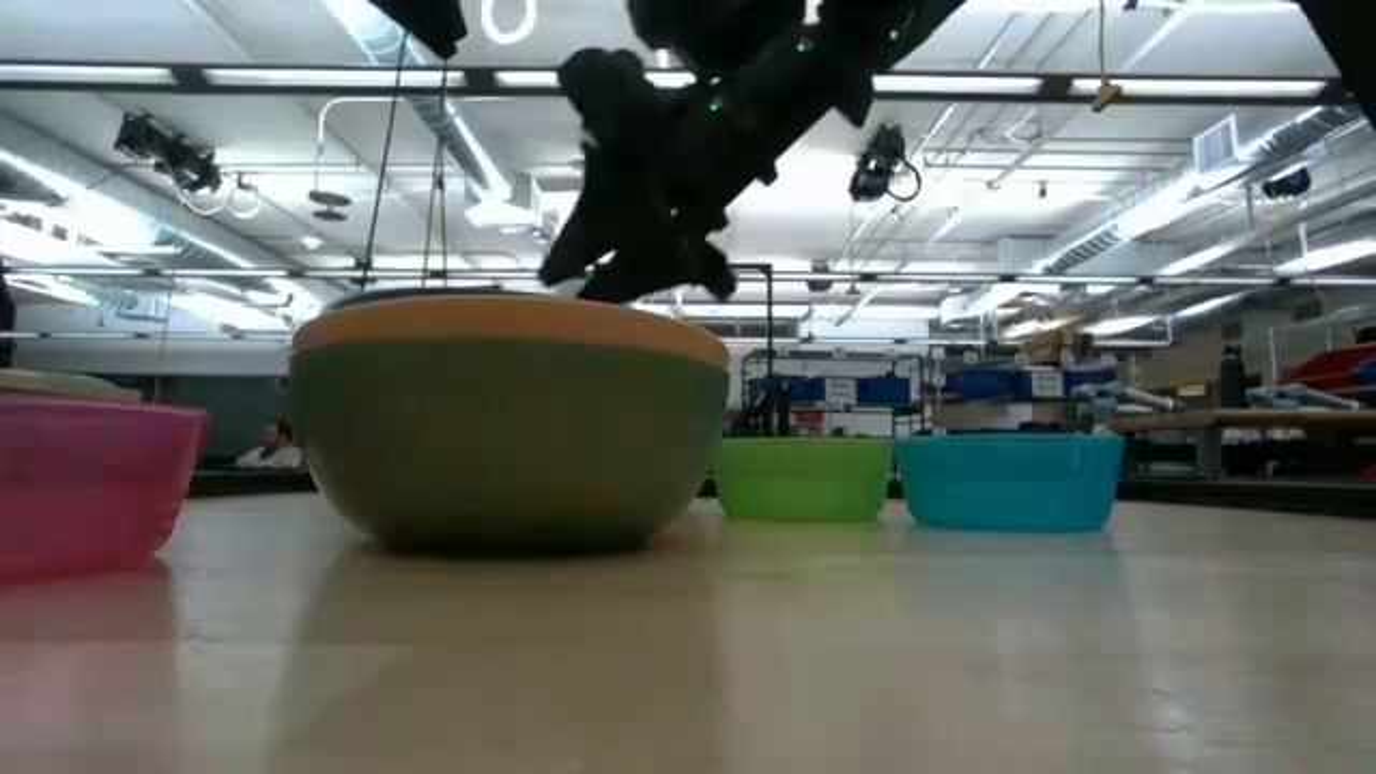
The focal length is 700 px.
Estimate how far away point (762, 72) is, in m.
0.39
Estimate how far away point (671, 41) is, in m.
0.42
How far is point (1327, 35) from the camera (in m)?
0.40
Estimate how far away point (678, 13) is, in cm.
40.8
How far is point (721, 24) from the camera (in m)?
0.40
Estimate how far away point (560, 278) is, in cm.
38.8
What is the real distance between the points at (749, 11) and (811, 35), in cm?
4.3
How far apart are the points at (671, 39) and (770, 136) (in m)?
0.09
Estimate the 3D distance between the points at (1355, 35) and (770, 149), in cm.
33.0
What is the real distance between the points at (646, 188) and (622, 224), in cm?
2.3
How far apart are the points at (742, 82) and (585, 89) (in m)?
0.10
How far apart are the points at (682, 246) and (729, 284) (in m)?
0.04
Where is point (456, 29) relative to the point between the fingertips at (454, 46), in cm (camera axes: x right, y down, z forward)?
0.7, -0.1, -1.9
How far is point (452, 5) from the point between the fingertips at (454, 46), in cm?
2.7
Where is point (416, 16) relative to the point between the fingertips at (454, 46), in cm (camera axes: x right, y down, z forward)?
-2.4, -2.0, 0.4
